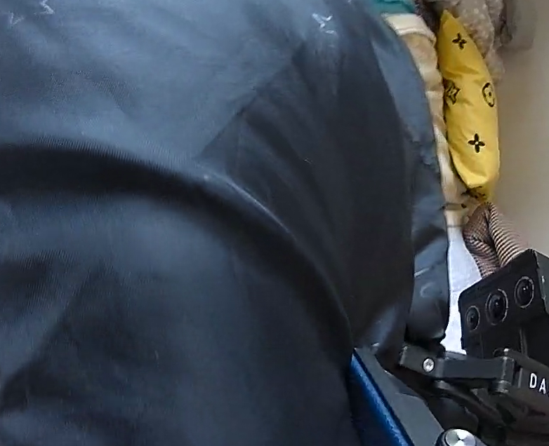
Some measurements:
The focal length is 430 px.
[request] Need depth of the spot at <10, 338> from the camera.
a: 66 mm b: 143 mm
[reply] a
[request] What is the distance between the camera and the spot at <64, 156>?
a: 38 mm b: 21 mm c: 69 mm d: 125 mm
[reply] c
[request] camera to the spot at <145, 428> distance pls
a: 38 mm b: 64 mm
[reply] b
